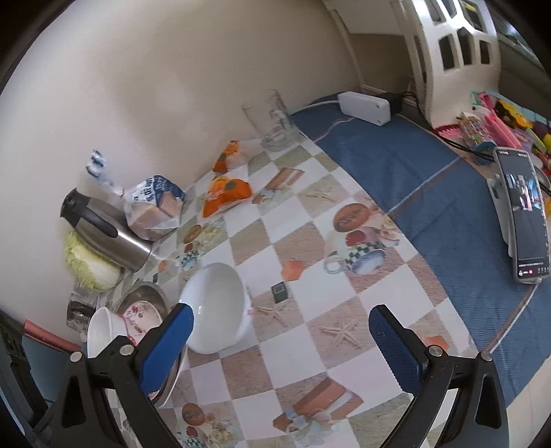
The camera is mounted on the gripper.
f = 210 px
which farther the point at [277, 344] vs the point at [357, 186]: the point at [357, 186]
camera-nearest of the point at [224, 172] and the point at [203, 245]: the point at [203, 245]
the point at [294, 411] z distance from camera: 181 mm
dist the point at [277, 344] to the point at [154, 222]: 371 mm
